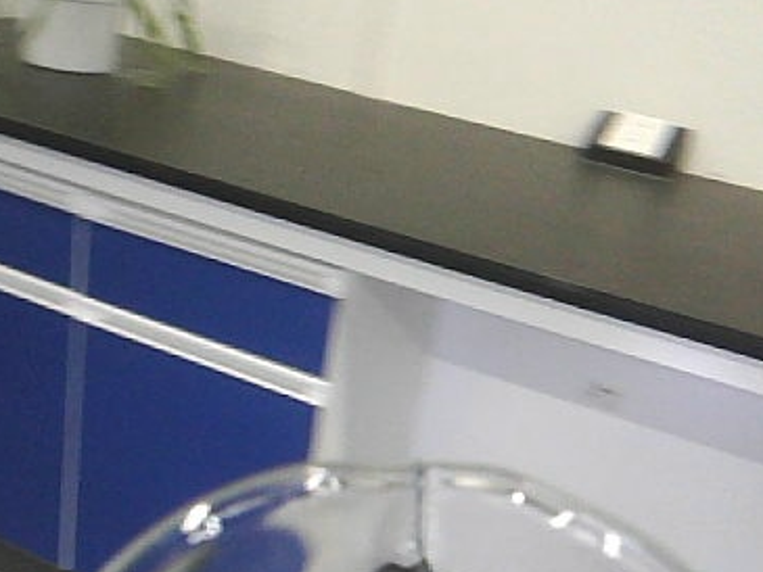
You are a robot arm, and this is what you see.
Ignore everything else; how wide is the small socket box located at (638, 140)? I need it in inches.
Roughly 5.7 in
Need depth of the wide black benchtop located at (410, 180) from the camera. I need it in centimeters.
Roughly 137.5 cm
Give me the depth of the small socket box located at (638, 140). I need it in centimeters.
Roughly 165.4 cm
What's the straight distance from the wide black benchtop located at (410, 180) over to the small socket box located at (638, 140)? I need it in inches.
Roughly 18.8 in
